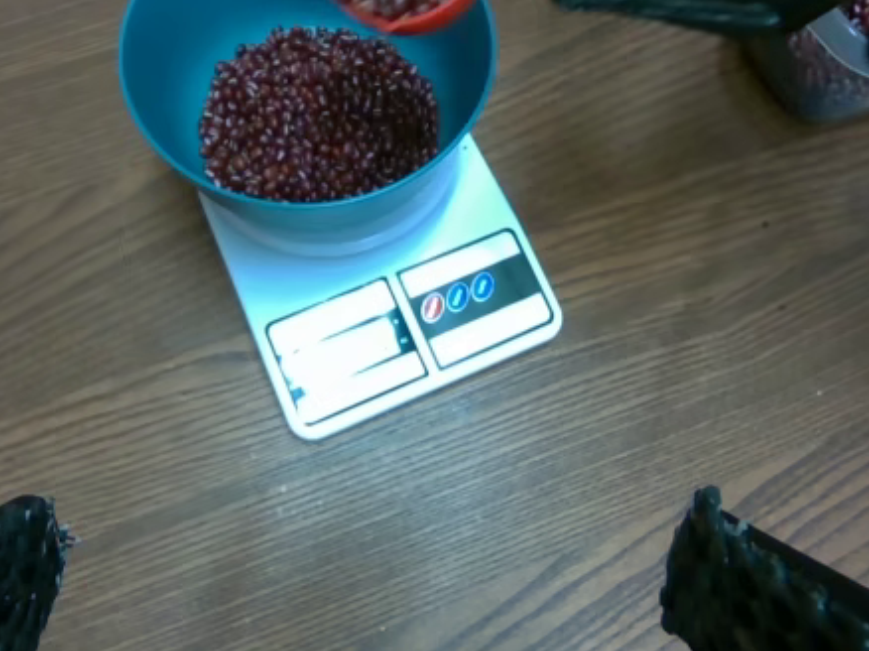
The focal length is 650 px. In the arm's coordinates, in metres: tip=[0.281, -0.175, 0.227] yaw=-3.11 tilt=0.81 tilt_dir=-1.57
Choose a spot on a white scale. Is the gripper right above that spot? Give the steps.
White scale: at (387, 308)
Going straight down, the gripper lands at: (357, 543)
Error right in the picture ≈ 0.014 m
Error up in the picture ≈ 0.114 m
Picture right, in the arm's axes = (cos(yaw), sin(yaw)) = (cos(-3.11), sin(-3.11)) = (-1.000, -0.032)
Picture up, in the arm's axes = (-sin(yaw), cos(yaw)) = (0.032, -1.000)
Move = error right × picture right + error up × picture up = 0.014 × (-1.000, -0.032) + 0.114 × (0.032, -1.000) = (-0.010, -0.114) m
Target = tip + move = (0.281, -0.175) + (-0.010, -0.114) = (0.271, -0.289) m
Length of the move = √((-0.010)² + (-0.114)²) = 0.114 m
Lined up (within 0.02 m)? 0.114 ≥ 0.02, so no
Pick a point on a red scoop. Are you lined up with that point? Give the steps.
Red scoop: at (433, 20)
Going straight down, the gripper lands at: (357, 543)
Error right in the picture ≈ 0.023 m
Error up in the picture ≈ 0.170 m
Picture right, in the arm's axes = (cos(yaw), sin(yaw)) = (cos(-3.11), sin(-3.11)) = (-1.000, -0.032)
Picture up, in the arm's axes = (-sin(yaw), cos(yaw)) = (0.032, -1.000)
Move = error right × picture right + error up × picture up = 0.023 × (-1.000, -0.032) + 0.170 × (0.032, -1.000) = (-0.018, -0.171) m
Target = tip + move = (0.281, -0.175) + (-0.018, -0.171) = (0.263, -0.346) m
Length of the move = √((-0.018)² + (-0.171)²) = 0.172 m
Lined up (within 0.02 m)? 0.172 ≥ 0.02, so no
